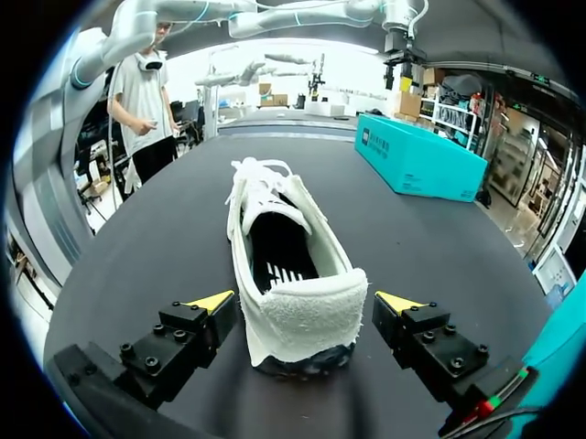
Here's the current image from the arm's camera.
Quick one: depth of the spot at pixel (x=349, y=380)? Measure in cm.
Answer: Roughly 12.1 cm.
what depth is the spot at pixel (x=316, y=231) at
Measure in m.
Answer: Roughly 0.160 m.
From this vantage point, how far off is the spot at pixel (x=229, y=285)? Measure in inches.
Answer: The camera is 7.6 in from the spot at pixel (x=229, y=285).
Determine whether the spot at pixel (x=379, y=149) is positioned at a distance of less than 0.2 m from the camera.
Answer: no
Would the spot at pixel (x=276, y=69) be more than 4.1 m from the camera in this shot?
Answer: no
